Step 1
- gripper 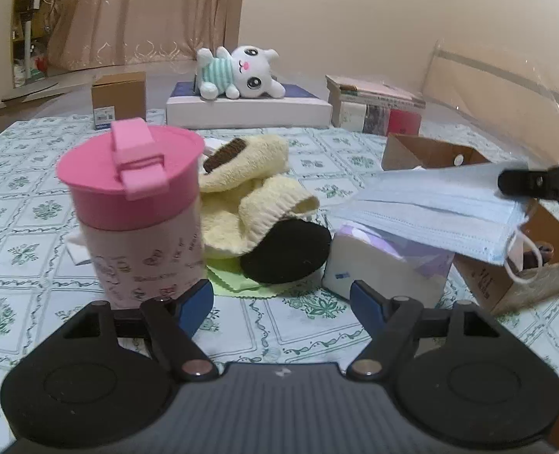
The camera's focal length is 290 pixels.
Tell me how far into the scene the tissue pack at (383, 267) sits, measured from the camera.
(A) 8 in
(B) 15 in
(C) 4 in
A
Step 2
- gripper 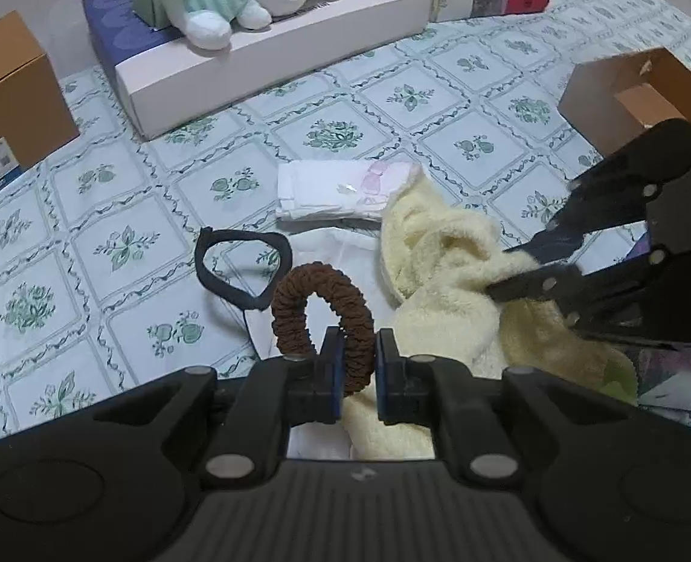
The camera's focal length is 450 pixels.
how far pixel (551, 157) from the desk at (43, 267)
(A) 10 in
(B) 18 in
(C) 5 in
B
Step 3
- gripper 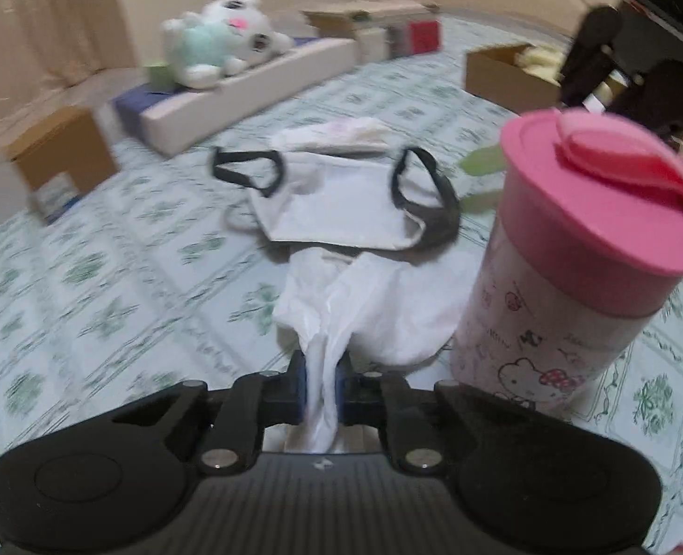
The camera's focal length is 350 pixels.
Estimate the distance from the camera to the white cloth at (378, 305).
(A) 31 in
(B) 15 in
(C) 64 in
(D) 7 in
D
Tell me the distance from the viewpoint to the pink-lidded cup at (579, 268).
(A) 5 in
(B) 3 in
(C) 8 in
B
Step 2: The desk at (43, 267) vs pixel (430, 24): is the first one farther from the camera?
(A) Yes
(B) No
B
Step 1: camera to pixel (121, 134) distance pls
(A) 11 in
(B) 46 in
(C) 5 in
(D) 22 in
C
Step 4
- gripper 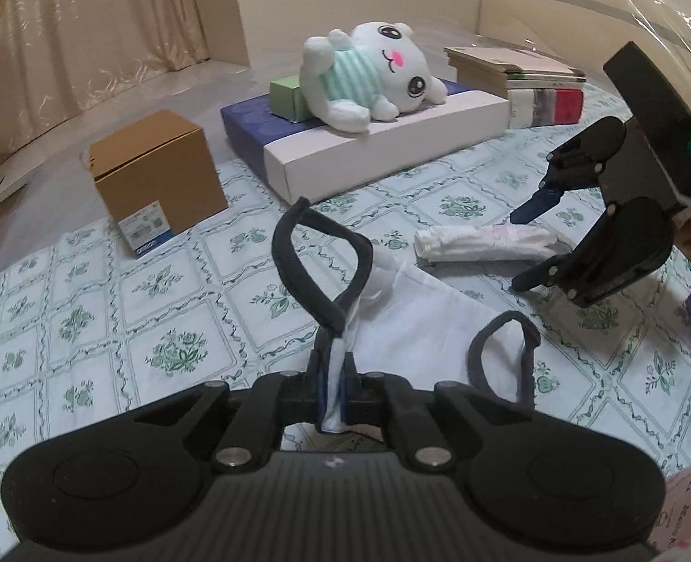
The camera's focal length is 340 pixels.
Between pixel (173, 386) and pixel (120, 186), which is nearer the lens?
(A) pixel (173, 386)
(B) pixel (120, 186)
A
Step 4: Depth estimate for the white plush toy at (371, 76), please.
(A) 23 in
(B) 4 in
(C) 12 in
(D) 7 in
C
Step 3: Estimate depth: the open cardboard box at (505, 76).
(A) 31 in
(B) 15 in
B
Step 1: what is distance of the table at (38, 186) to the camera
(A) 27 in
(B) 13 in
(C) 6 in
B
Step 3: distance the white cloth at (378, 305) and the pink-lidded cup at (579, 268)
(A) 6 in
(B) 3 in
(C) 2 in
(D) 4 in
D
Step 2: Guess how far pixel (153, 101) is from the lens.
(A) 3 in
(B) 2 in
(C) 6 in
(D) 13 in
D
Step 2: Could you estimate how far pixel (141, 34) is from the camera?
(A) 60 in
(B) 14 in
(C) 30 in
B
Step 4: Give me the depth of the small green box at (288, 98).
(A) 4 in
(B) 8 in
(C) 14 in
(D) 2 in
C
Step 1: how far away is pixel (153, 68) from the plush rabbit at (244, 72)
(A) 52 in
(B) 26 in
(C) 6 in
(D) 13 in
A
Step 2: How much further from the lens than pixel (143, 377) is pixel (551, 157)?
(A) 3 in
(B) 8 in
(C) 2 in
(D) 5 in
D
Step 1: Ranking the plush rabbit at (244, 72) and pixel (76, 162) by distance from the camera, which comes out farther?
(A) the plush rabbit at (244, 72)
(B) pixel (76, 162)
A
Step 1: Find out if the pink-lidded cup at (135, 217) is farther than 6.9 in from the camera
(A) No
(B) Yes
A
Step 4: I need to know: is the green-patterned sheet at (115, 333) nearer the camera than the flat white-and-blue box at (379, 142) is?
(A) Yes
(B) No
A
